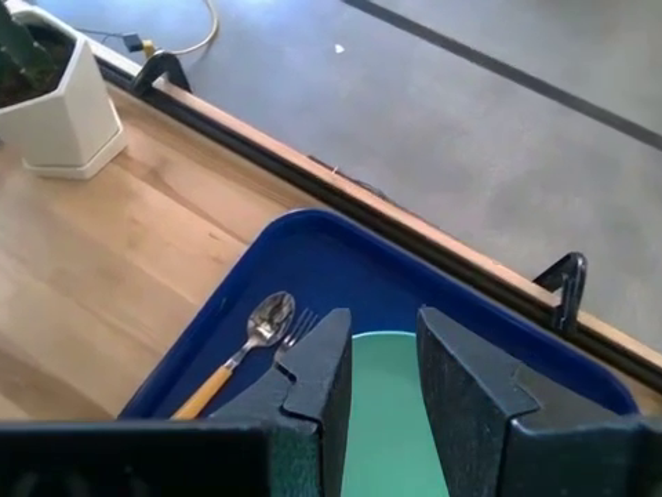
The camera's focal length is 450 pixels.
<question>does point (x=442, y=436) sit closer to the lens than point (x=112, y=351) does</question>
<answer>yes</answer>
<question>Given 60 cm, is point (x=632, y=289) nearer the camera than that?</question>
<answer>no</answer>
<question>What's the distance to point (x=379, y=58) from the camera position (cm)?</question>
<answer>183.5 cm</answer>
<question>What's the camera depth reading for point (x=48, y=282) (cm)?</question>
<answer>51.0 cm</answer>
<question>Say which is nearer to the lens: point (x=408, y=312) or point (x=191, y=148).</question>
<answer>point (x=408, y=312)</answer>
<question>Can you measure point (x=112, y=351) to point (x=379, y=58) (cm)?</question>
<answer>167.8 cm</answer>
